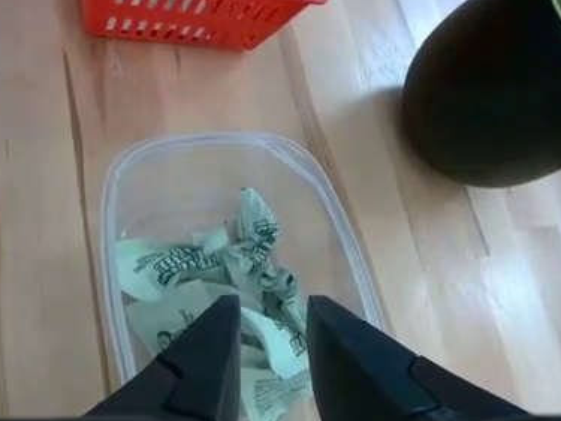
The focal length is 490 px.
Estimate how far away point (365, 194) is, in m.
0.269
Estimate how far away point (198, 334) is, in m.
0.085
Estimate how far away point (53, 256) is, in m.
0.194
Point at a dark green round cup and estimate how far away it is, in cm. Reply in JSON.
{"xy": [542, 71], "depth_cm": 21.0}
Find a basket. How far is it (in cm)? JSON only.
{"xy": [178, 8], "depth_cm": 21.5}
